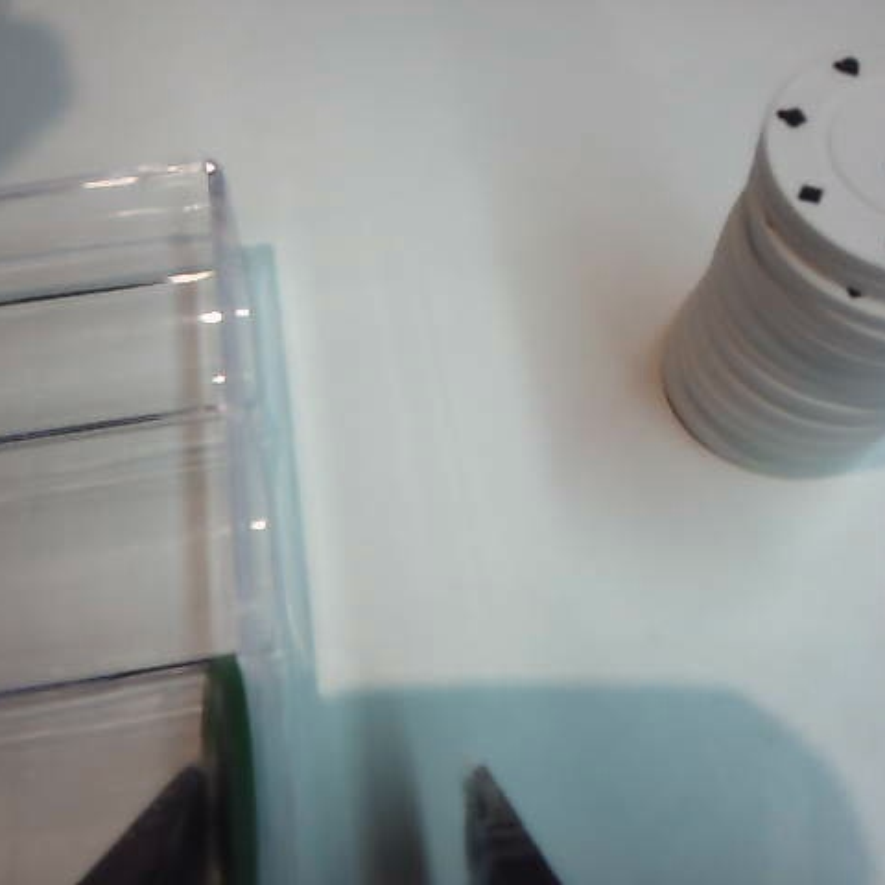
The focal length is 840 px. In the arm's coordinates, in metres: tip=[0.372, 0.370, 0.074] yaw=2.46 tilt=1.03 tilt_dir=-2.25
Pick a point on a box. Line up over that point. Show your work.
Box: at (35, 461)
Spot straight below the gripper: (352, 791)
Error right in the picture ≈ -0.059 m
Error up in the picture ≈ 0.052 m
Picture right, in the arm's axes = (cos(yaw), sin(yaw)) = (cos(2.46), sin(2.46)) = (-0.777, 0.630)
Picture up, in the arm's axes = (-sin(yaw), cos(yaw)) = (-0.630, -0.777)
Move = error right × picture right + error up × picture up = -0.059 × (-0.777, 0.630) + 0.052 × (-0.630, -0.777) = (0.013, -0.078) m
Goal = tip + move = (0.372, 0.370) + (0.013, -0.078) = (0.385, 0.292) m
Length of the move = √(0.013² + (-0.078)²) = 0.079 m
Lined up already (within 0.02 m)? 0.079 ≥ 0.02, so no
